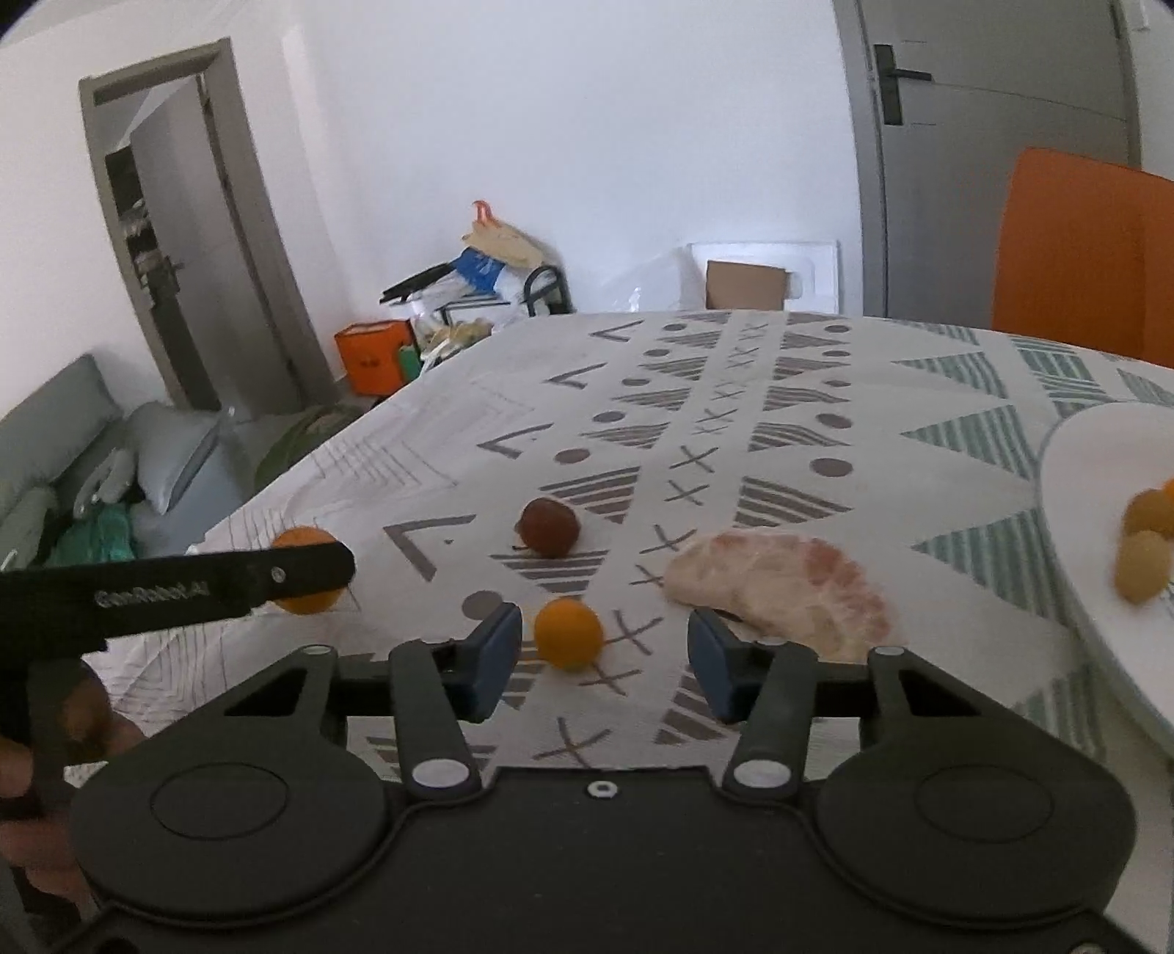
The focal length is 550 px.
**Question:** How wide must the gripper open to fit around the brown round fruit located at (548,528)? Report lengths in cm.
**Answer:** ~2.5 centimeters

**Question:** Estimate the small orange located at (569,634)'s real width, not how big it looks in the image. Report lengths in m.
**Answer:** ~0.024 meters

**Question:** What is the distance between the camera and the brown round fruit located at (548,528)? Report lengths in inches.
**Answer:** ~8.8 inches

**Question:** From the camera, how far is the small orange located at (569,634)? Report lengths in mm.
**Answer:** ~176 millimeters

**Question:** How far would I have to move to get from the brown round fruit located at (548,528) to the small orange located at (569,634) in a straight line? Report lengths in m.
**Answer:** ~0.058 meters

